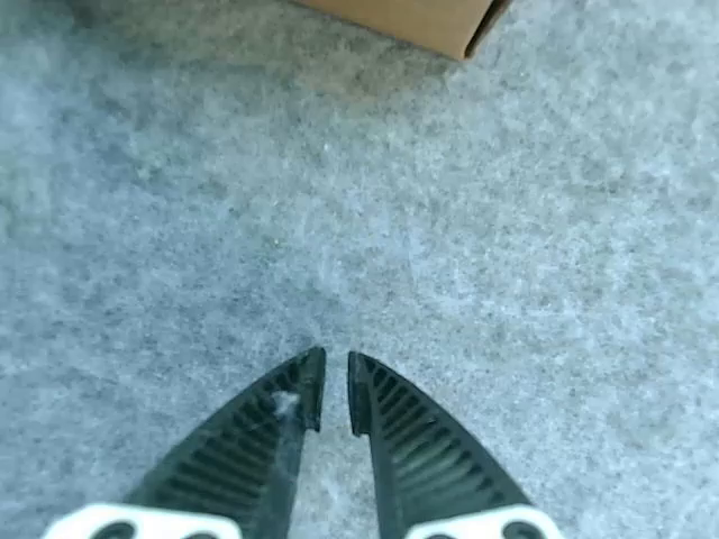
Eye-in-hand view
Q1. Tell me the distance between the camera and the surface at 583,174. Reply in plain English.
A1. The z-distance from the camera to the surface at 583,174 is 5.7 inches.

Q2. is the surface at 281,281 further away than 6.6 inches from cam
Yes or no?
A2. no

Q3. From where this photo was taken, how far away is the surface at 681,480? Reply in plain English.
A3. Seen from the camera, the surface at 681,480 lies at a depth of 5.5 inches.

